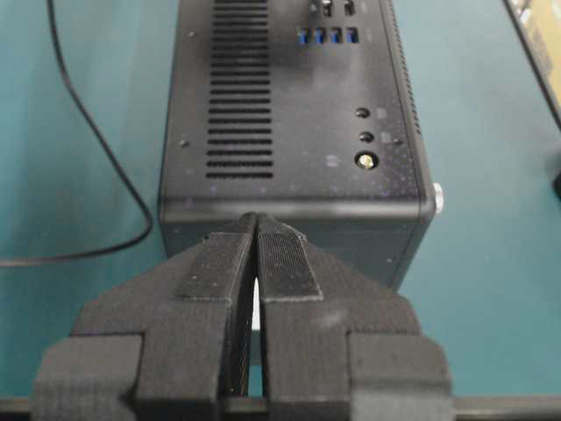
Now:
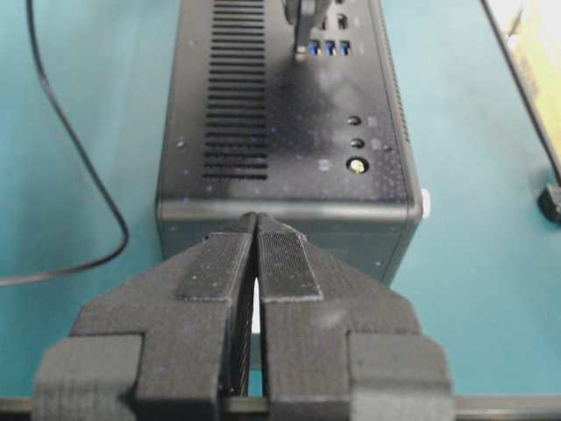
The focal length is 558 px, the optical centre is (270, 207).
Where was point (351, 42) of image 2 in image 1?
[358, 28]
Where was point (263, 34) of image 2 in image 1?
[266, 23]
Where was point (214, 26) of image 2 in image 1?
[215, 16]
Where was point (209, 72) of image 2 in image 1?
[211, 65]
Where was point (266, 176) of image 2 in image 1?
[272, 174]
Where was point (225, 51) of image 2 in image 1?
[227, 42]
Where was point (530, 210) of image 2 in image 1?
[546, 195]
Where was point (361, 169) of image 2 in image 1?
[370, 165]
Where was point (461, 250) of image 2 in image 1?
[475, 238]
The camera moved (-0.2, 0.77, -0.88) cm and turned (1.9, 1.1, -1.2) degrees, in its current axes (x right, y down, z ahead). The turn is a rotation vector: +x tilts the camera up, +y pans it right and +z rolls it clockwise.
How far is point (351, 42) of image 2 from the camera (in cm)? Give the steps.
Match in image 1: (358, 28)
Lens distortion: small
Corrected for the turn = (358, 28) rotated by (-1.9, -1.1, 1.2) degrees = (350, 50)
Shift in y = 50 - 42 = 8 px, too small to triangulate
Depth ≈ 30.4 cm
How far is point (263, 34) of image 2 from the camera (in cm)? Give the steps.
Match in image 1: (266, 23)
Lens distortion: small
Corrected for the turn = (266, 23) rotated by (-1.9, -1.1, 1.2) degrees = (259, 43)
Shift in y = 43 - 34 = 9 px, too small to triangulate
Depth ≈ 30.5 cm
